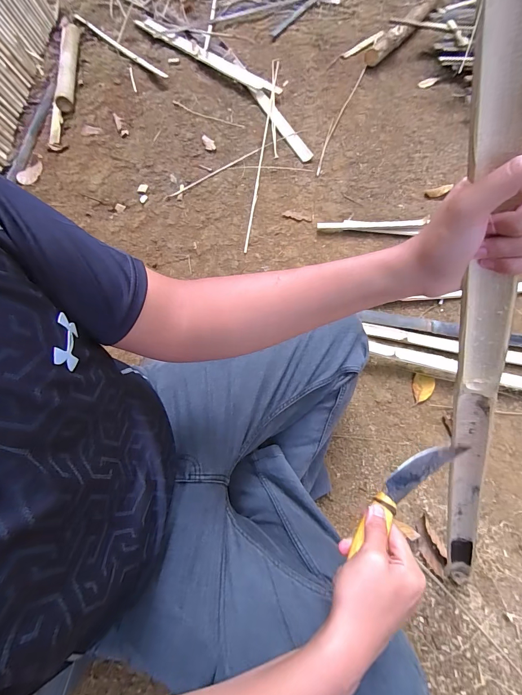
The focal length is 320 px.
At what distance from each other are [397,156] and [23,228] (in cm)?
118.7

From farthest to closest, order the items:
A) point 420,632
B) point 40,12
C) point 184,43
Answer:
point 40,12 → point 184,43 → point 420,632

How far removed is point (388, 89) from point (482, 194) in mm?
1379

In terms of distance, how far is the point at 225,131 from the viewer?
1157 millimetres

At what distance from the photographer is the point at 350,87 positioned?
4.082 ft

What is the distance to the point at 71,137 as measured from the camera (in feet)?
3.926

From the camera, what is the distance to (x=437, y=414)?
0.731 metres

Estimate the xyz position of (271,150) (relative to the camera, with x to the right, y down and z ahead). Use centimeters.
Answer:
(3.7, -66.9, 109.2)

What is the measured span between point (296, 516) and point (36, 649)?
38.0 centimetres

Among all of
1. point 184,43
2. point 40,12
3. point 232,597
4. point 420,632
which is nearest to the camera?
point 232,597

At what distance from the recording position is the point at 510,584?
59.7 cm

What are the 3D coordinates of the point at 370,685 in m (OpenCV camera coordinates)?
(0.118, 0.364, 0.347)

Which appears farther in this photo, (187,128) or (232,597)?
(187,128)

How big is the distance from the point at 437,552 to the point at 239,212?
0.984m

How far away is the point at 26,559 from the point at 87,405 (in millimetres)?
112

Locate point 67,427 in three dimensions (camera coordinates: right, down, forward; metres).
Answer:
(-0.150, 0.063, 0.251)

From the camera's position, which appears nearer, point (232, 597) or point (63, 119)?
point (232, 597)

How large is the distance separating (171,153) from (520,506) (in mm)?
1386

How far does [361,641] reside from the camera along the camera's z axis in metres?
0.269

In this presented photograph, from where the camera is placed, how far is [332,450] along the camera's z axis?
70.5 cm

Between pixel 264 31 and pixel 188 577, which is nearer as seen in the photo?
pixel 188 577

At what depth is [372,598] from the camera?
0.282 meters

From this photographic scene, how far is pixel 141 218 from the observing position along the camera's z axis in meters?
1.003
